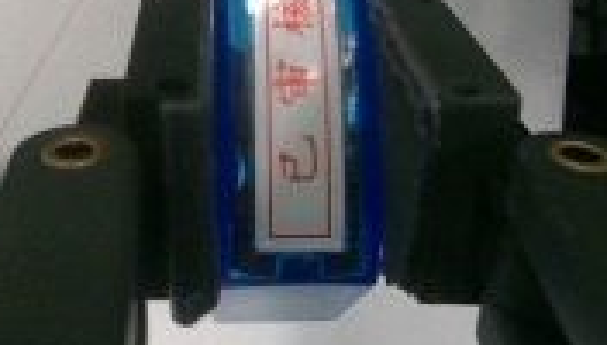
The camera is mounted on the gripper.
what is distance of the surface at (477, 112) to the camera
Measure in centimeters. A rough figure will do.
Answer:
Approximately 8 cm
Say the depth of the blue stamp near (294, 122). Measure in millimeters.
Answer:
Approximately 82 mm
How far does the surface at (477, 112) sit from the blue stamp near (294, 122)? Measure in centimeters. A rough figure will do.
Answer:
Approximately 2 cm
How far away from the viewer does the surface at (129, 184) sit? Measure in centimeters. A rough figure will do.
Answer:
Approximately 7 cm
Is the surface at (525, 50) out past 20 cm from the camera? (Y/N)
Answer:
Y
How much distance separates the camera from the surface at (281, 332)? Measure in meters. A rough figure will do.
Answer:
Approximately 0.24 m
